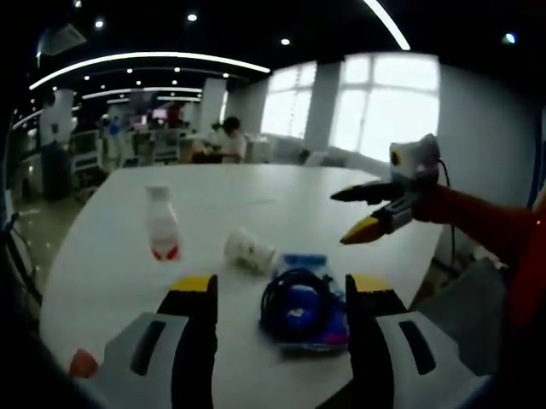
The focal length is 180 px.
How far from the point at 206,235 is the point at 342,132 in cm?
287.2

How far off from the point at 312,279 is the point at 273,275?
92mm

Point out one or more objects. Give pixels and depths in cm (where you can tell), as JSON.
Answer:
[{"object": "table", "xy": [358, 214], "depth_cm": 70.4}, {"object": "blue packet", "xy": [311, 294], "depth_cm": 25.3}, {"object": "black coiled cable", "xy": [290, 297]}, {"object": "upright clear bottle", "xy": [160, 227]}, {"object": "white tabletop", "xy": [324, 205], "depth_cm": 73.0}, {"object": "paper cup", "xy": [249, 253], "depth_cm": 31.5}]

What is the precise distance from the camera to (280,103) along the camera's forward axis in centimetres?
388.6

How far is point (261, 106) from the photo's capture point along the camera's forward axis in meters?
4.469

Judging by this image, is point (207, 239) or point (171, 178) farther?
point (171, 178)

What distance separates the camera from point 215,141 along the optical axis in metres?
2.712

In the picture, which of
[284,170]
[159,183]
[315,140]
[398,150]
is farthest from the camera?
[315,140]

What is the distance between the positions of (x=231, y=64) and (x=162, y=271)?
18.237 feet

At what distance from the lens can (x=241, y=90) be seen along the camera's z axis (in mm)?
5318

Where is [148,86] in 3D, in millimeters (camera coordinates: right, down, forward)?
(-4195, -3633, 3753)

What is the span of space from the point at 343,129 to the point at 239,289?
9.721 feet

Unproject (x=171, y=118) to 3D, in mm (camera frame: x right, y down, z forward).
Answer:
(-3560, -2702, 4733)

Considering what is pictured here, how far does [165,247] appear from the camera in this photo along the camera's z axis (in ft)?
0.706

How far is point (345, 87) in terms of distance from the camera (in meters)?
2.491

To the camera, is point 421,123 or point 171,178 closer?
point 171,178

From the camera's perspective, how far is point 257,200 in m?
0.666

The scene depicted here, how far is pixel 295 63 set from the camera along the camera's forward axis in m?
3.251
